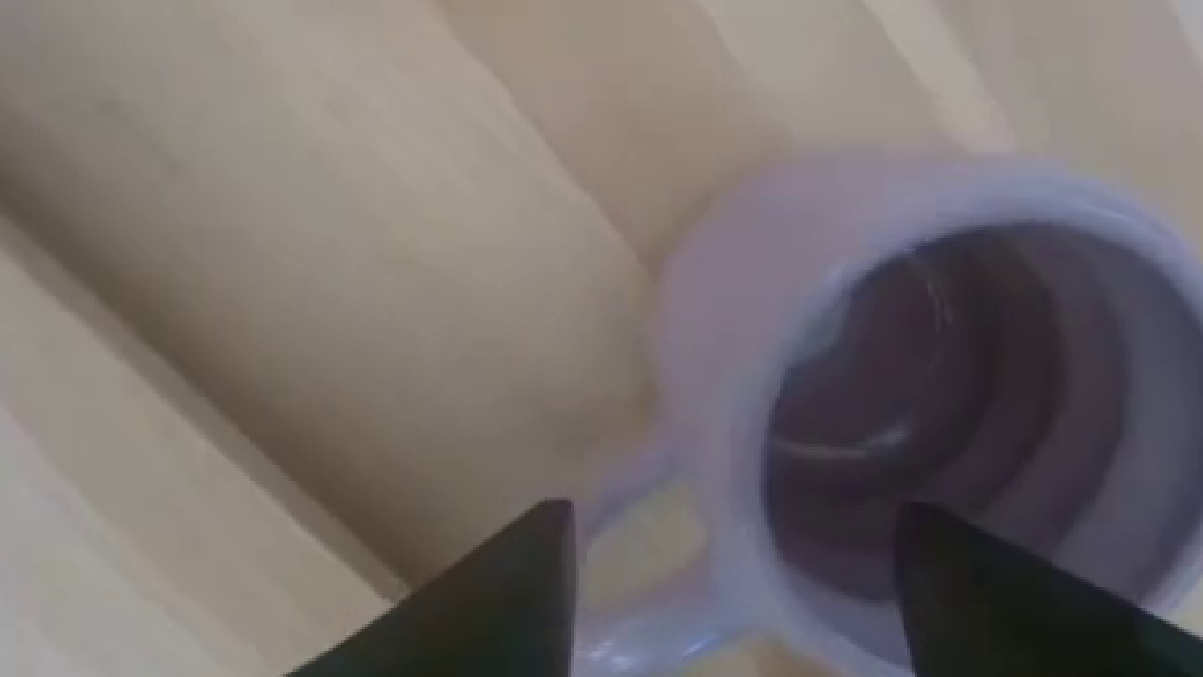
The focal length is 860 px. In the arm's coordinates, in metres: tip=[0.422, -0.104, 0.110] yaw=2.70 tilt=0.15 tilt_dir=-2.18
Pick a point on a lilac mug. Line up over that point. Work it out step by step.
Lilac mug: pixel (963, 421)
Going straight down, the gripper lands at: (699, 388)
Gap right in the image ~ 0.058 m
Gap up in the image ~ -0.003 m
Image right, in the arm's axes = (cos(yaw), sin(yaw)) = (cos(2.70), sin(2.70)) = (-0.904, 0.427)
Image up, in the arm's axes = (-sin(yaw), cos(yaw)) = (-0.427, -0.904)
Move = gap right * image right + gap up * image up = 0.058 * (-0.904, 0.427) + (-0.003) * (-0.427, -0.904) = (-0.051, 0.027) m
Goal = tip + move = (0.422, -0.104) + (-0.051, 0.027) = (0.371, -0.077) m
Length of the move = sqrt((-0.051)**2 + 0.027**2) = 0.058 m
Already lined up (within 0.02 m)? 0.058 >= 0.02, so no
